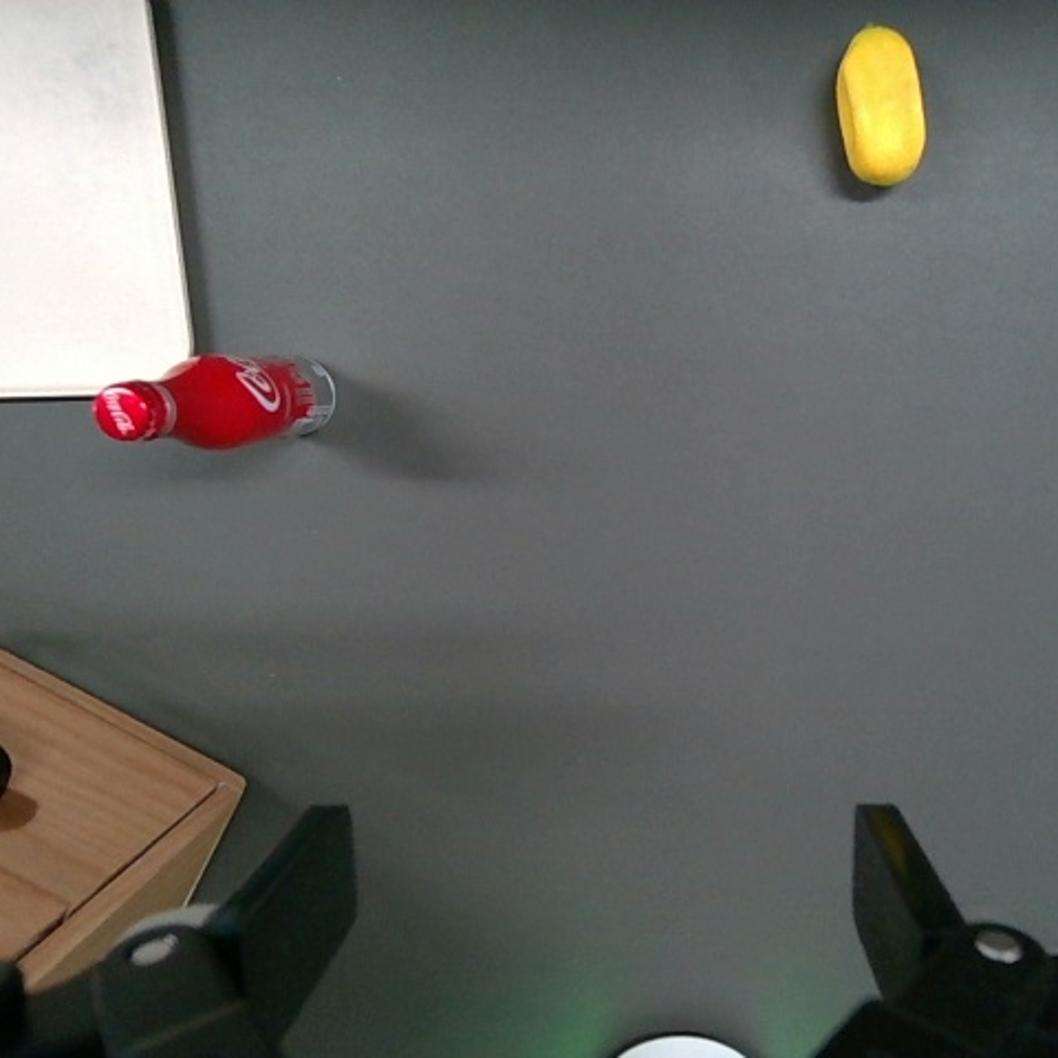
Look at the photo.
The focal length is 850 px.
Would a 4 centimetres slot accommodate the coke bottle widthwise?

No

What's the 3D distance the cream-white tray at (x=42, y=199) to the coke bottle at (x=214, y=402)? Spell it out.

Twenty-four centimetres

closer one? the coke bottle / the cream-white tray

The coke bottle

